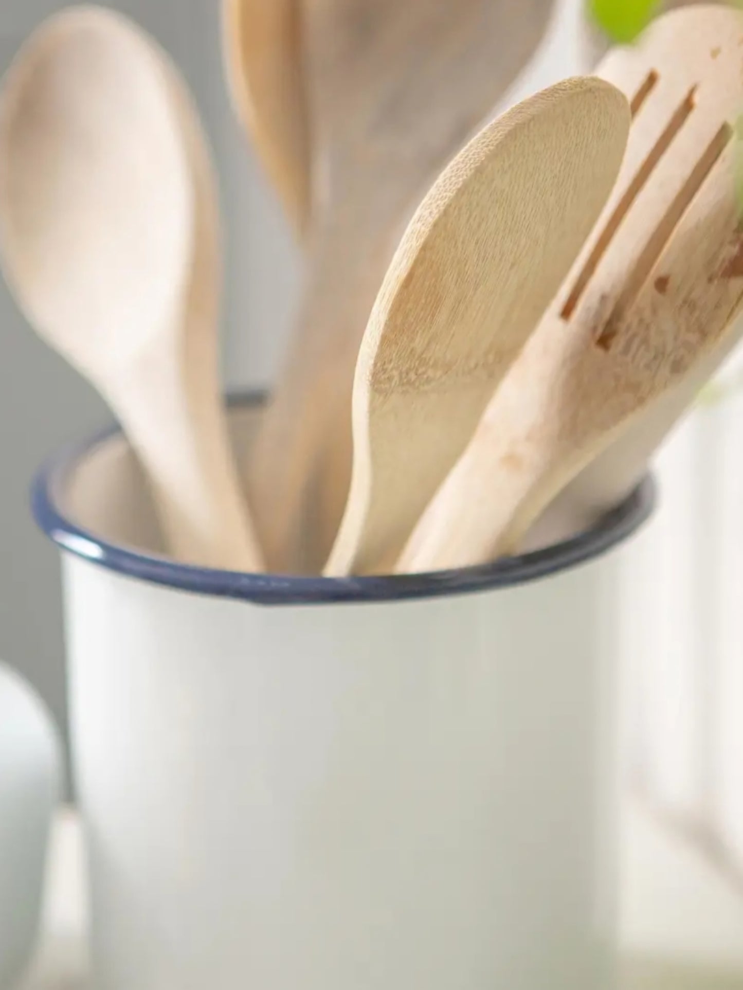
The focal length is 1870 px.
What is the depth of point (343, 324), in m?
0.477
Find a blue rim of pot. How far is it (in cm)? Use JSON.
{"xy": [318, 586], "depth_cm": 38.6}
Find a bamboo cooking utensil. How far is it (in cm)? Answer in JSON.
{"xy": [469, 300], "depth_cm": 35.0}
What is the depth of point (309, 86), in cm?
47.2
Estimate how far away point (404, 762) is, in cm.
40.5
